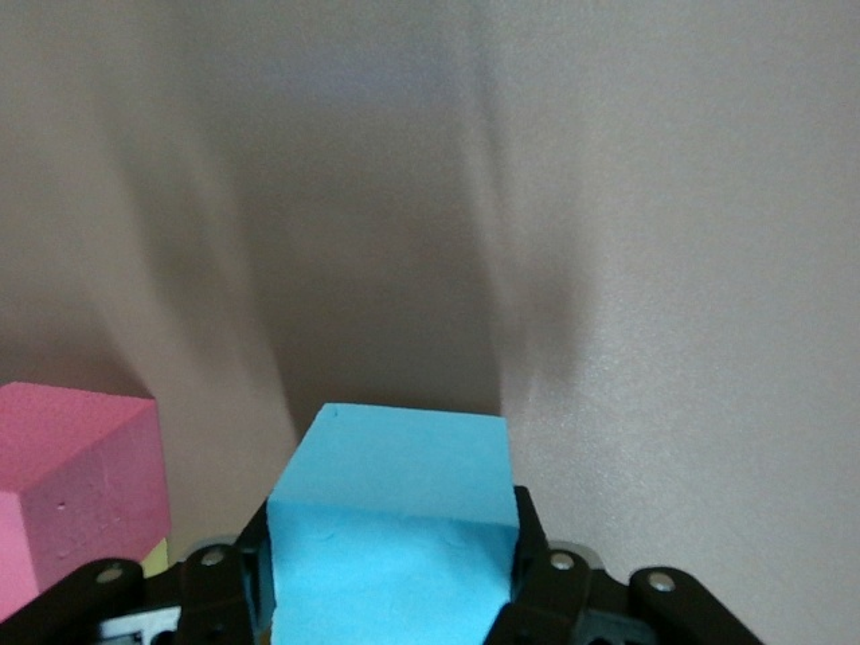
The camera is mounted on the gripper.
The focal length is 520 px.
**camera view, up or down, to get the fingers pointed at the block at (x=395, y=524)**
up

